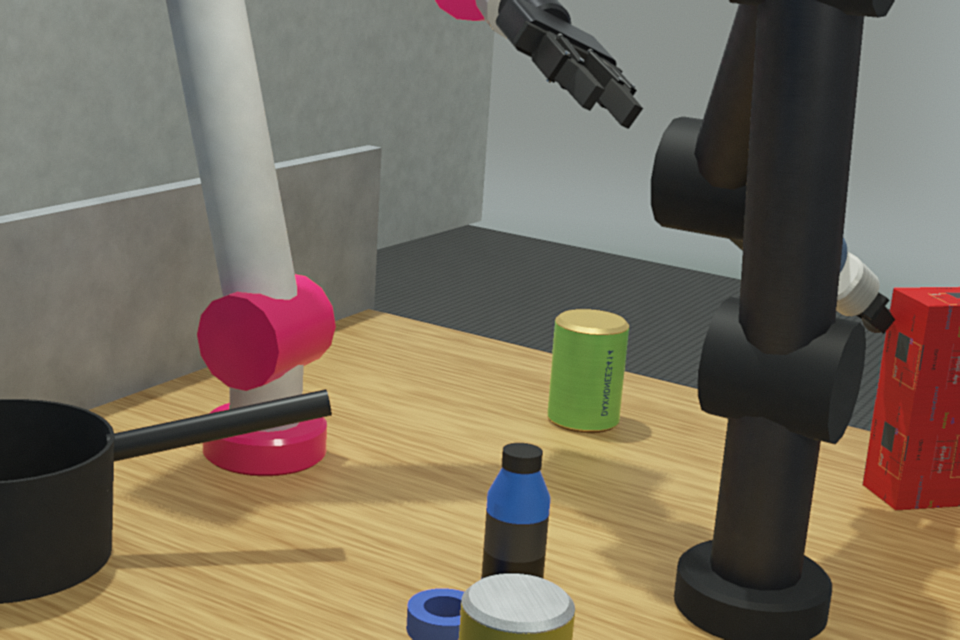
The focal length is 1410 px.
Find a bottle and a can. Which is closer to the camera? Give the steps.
Bottle: at (517, 515), depth: about 102.6 cm
Can: at (587, 370), depth: about 138.7 cm
Comparison: 102.6 < 138.7
Closer to the camera: bottle
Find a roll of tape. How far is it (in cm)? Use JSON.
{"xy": [434, 614], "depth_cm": 102.7}
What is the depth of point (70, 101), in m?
4.299
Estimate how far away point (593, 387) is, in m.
1.392
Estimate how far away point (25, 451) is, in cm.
114.5
